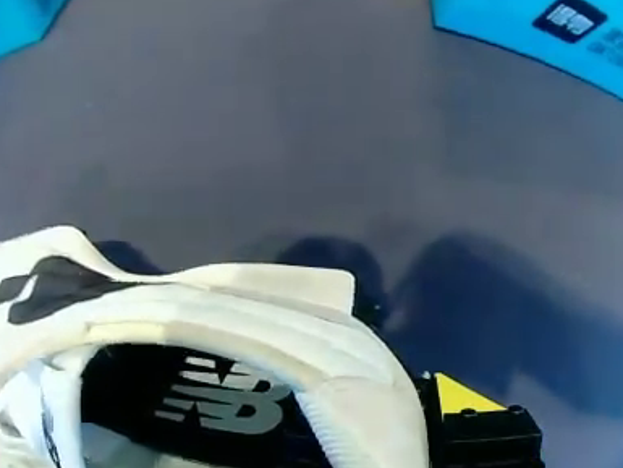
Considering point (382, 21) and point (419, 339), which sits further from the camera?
point (382, 21)

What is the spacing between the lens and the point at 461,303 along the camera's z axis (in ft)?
0.722

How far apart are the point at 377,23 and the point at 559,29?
165 millimetres

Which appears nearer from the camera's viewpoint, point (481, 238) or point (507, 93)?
point (481, 238)

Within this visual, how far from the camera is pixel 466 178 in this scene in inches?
9.20

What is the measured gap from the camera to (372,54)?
24.4cm

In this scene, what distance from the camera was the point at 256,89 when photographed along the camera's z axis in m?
0.234

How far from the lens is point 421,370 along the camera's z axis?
0.212 metres

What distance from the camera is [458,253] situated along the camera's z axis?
225 mm

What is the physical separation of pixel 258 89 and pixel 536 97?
0.247 m

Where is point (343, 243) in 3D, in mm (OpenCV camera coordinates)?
(21, 6, 222)

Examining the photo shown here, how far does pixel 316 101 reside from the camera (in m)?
0.235

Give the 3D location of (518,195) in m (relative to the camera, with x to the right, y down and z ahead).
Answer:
(0.163, -0.033, 0.235)

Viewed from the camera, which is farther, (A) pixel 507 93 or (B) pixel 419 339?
(A) pixel 507 93

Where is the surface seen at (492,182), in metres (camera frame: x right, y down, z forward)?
(0.138, -0.042, 0.235)

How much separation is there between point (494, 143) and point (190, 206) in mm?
234

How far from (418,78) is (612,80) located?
24.3cm

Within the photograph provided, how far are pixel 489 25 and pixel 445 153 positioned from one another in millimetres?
136

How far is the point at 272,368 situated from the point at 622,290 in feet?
1.143

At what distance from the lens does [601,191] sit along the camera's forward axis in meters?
0.243

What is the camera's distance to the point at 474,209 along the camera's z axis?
9.08 inches
